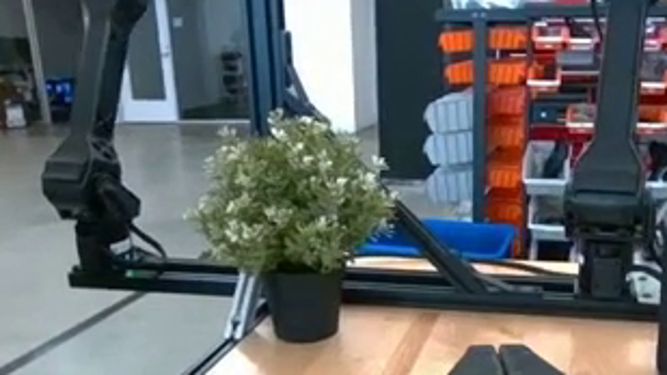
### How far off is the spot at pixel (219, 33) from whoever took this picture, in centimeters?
Maybe 506.8 cm.

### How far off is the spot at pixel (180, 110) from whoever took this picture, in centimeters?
Maybe 527.9 cm.

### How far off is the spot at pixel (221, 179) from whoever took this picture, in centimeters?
Maybe 65.0 cm.

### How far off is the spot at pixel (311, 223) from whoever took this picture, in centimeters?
Maybe 61.4 cm.

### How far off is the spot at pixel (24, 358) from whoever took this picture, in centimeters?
Maybe 265.7 cm.

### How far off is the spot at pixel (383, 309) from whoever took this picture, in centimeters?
Maybe 76.0 cm.

